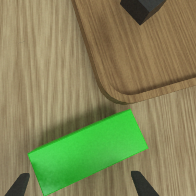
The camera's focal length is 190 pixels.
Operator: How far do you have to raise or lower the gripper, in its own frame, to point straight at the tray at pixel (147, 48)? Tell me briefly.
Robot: Roughly 8.1cm up.
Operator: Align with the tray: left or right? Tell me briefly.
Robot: From what I can see, right.
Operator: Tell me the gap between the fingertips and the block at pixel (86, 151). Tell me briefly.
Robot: 2.1cm, roughly.
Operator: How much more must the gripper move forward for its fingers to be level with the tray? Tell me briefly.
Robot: 11.2cm forward.
